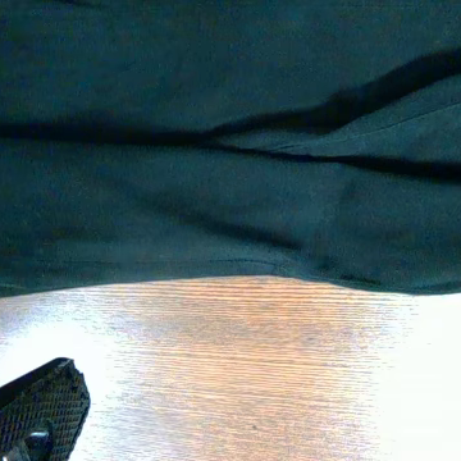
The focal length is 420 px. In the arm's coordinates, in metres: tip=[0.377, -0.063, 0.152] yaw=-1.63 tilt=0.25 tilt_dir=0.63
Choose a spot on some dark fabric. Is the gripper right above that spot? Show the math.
Dark fabric: pixel (412, 146)
Where the gripper would land: (317, 232)
Gap right in the picture ≈ 0.048 m
Gap up in the picture ≈ 0.048 m
Picture right, in the arm's axes = (cos(yaw), sin(yaw)) = (cos(-1.63), sin(-1.63)) = (-0.059, -0.998)
Picture up, in the arm's axes = (-sin(yaw), cos(yaw)) = (0.998, -0.059)
Move = gap right × picture right + gap up × picture up = 0.048 × (-0.059, -0.998) + 0.048 × (0.998, -0.059) = (0.045, -0.051) m
Target = tip + move = (0.377, -0.063) + (0.045, -0.051) = (0.422, -0.114) m
Length of the move = √(0.045² + (-0.051)²) = 0.068 m
Lined up (within 0.02 m)? 0.068 ≥ 0.02, so no
